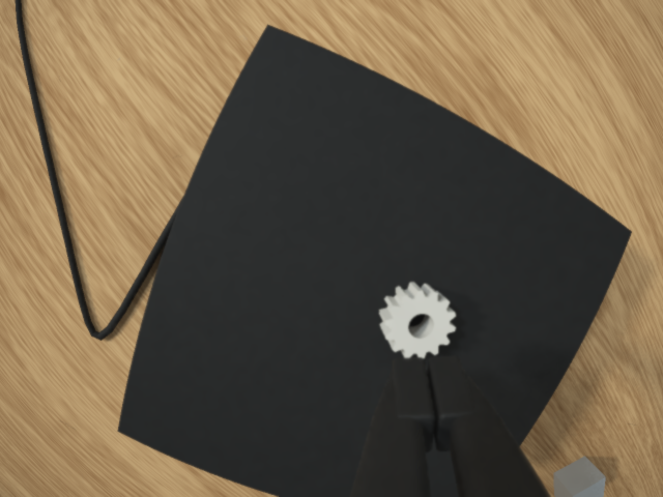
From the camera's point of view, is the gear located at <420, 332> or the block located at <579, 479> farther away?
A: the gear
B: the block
B: the block
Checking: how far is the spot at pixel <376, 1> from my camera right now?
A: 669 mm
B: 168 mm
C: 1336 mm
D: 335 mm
B: 168 mm
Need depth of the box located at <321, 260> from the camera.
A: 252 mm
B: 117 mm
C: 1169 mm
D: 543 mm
B: 117 mm
